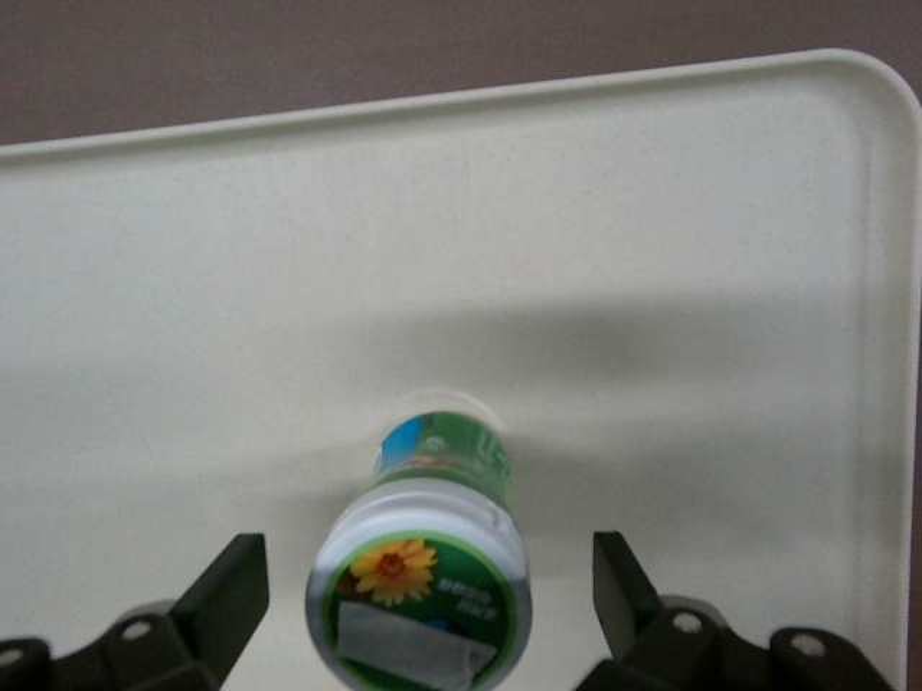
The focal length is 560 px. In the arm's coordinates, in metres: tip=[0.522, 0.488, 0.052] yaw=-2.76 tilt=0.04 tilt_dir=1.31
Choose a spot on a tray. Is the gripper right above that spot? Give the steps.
Tray: at (649, 269)
Going straight down, the gripper lands at: (432, 536)
Error right in the image ≈ 0.074 m
Error up in the image ≈ 0.072 m
Image right, in the arm's axes = (cos(yaw), sin(yaw)) = (cos(-2.76), sin(-2.76)) = (-0.928, -0.372)
Image up, in the arm's axes = (-sin(yaw), cos(yaw)) = (0.372, -0.928)
Move = error right × image right + error up × image up = 0.074 × (-0.928, -0.372) + 0.072 × (0.372, -0.928) = (-0.042, -0.094) m
Target = tip + move = (0.522, 0.488) + (-0.042, -0.094) = (0.480, 0.394) m
Distance to move = √((-0.042)² + (-0.094)²) = 0.103 m
Lined up (within 0.02 m)? 0.103 ≥ 0.02, so no
